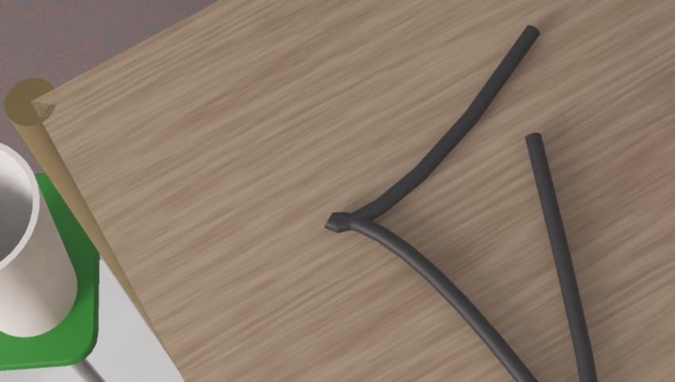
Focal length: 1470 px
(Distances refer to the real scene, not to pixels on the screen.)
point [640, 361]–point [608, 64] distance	109 mm
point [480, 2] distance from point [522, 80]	35 mm
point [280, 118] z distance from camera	523 mm
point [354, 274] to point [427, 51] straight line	89 mm
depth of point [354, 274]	497 mm
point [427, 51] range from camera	529 mm
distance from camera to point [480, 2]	535 mm
